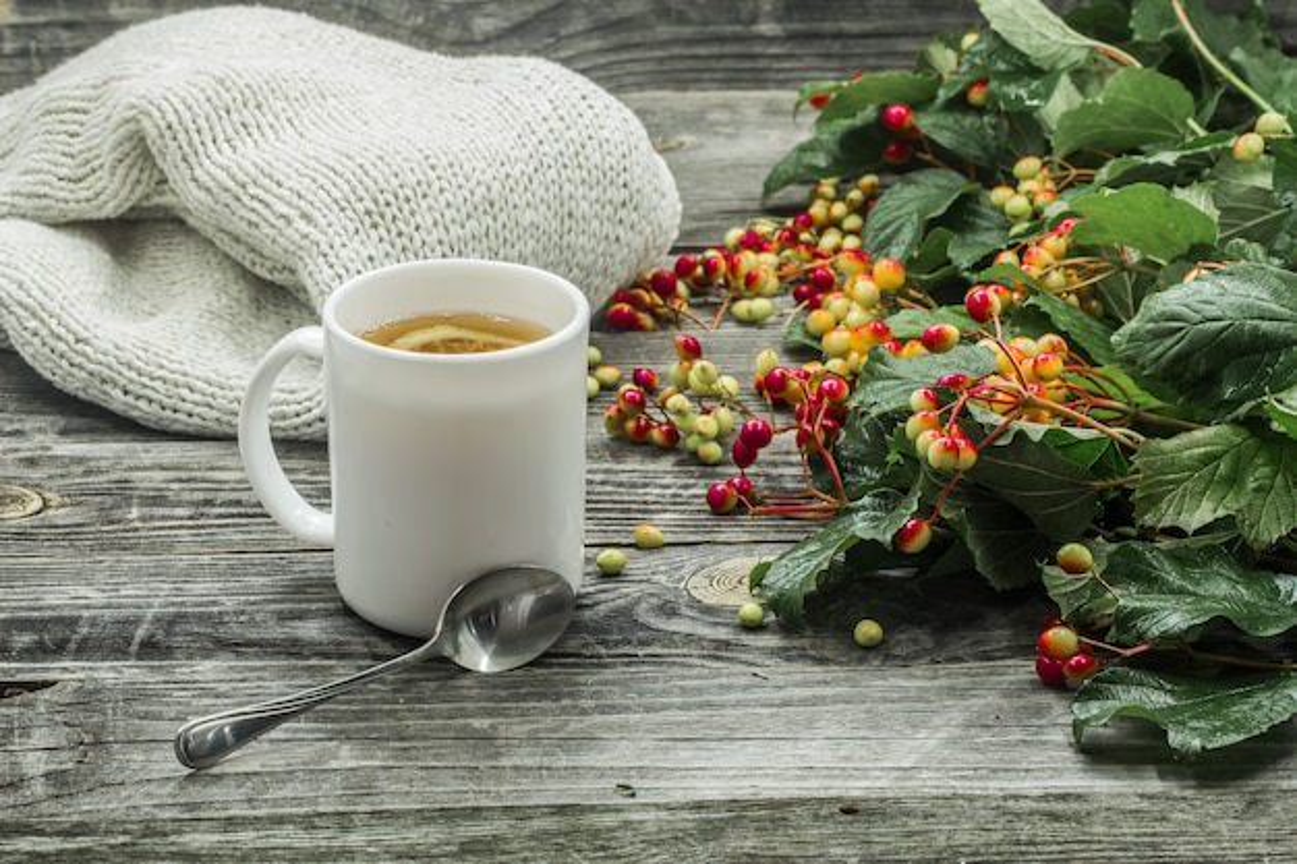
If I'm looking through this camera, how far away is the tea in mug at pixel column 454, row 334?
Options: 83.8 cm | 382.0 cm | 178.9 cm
83.8 cm
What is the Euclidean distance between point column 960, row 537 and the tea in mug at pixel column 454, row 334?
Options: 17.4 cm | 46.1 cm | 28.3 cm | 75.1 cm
17.4 cm
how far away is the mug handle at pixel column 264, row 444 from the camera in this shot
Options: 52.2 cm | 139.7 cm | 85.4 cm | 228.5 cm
85.4 cm
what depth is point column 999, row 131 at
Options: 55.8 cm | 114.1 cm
114.1 cm
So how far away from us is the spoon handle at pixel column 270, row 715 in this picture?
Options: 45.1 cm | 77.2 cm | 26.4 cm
77.2 cm
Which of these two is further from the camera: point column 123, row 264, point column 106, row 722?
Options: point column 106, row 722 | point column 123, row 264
point column 123, row 264
